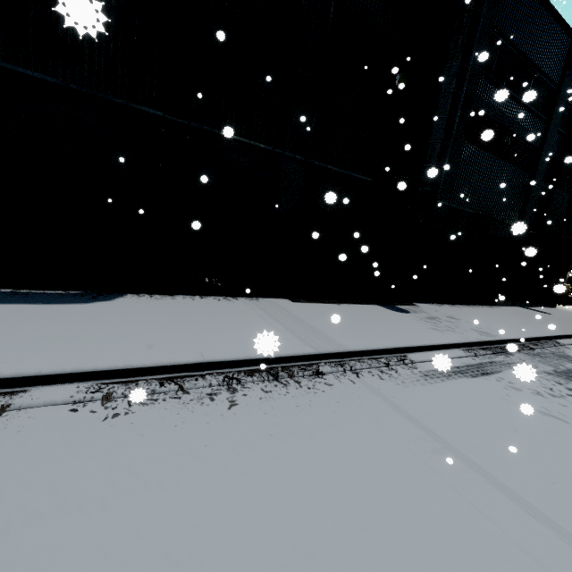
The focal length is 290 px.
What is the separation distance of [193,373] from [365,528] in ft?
10.7

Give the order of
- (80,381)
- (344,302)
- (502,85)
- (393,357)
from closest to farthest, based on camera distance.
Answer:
(80,381)
(393,357)
(344,302)
(502,85)

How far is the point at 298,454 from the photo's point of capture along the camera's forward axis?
138 inches

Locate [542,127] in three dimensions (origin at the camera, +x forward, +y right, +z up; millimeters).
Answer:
(16047, 14367, 8901)

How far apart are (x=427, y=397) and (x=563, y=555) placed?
274 cm

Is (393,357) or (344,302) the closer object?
(393,357)

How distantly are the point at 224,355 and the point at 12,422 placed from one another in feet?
9.18

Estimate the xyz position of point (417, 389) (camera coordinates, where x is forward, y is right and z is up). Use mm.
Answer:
(5742, 2647, -2073)

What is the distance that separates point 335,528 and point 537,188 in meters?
21.8

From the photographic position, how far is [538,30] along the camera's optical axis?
551 inches

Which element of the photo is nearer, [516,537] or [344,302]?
[516,537]

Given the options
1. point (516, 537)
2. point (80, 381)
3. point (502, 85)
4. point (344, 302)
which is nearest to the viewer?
point (516, 537)

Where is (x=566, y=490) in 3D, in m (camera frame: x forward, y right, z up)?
(3.65, 3.58, -2.61)

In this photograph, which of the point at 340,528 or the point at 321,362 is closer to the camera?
the point at 340,528

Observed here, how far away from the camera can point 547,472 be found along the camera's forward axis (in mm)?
3912

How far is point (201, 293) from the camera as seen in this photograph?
9367mm

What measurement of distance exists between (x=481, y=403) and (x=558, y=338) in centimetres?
1003

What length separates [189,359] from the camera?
4.82 meters

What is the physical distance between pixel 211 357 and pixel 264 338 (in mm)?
3692

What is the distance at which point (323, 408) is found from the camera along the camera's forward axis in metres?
4.54

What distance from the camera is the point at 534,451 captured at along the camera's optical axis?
14.2 ft

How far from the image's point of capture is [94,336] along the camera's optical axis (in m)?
5.16

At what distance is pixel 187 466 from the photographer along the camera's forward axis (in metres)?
3.09
